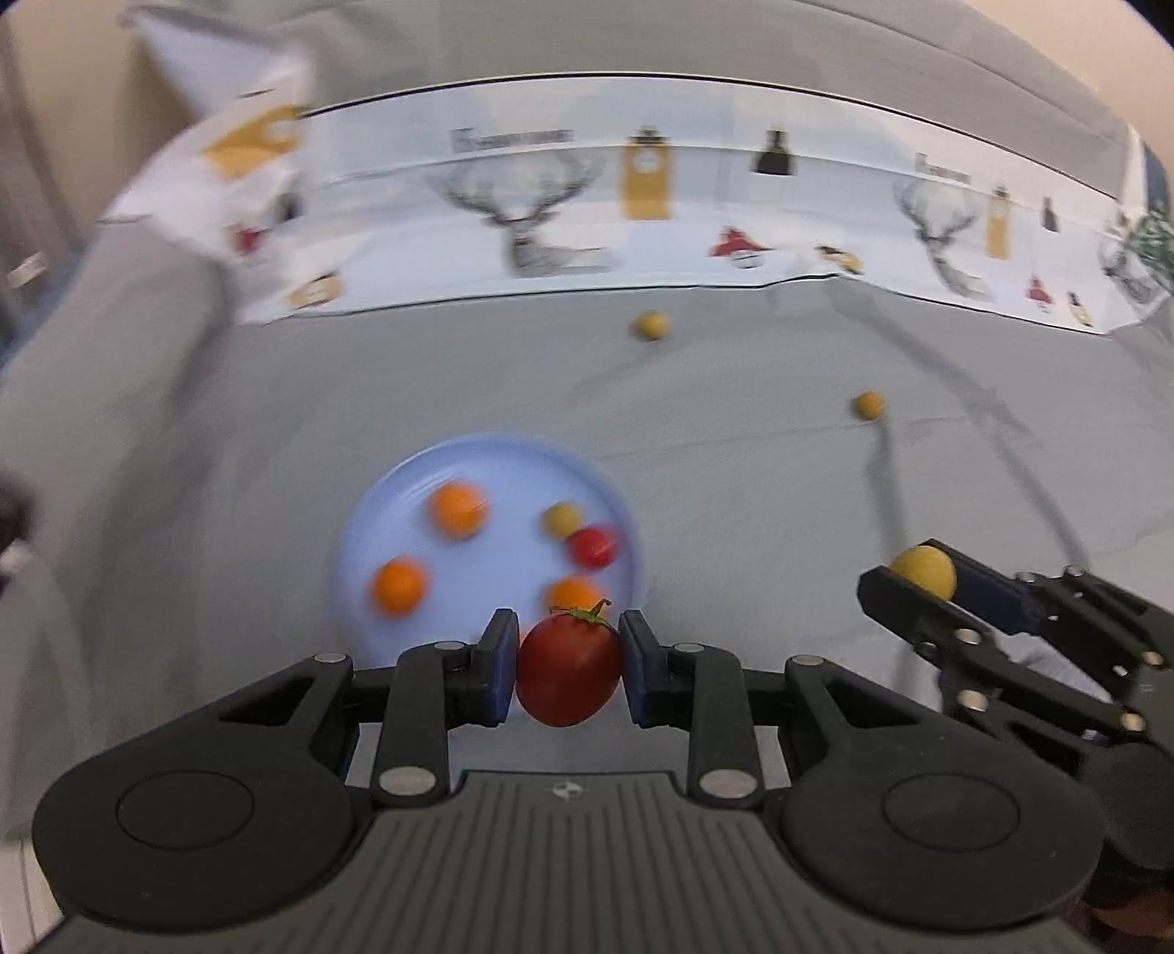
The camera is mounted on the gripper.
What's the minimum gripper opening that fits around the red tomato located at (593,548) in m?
0.032 meters.
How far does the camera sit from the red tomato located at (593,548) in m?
0.349 meters.
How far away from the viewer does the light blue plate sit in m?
0.360 meters.
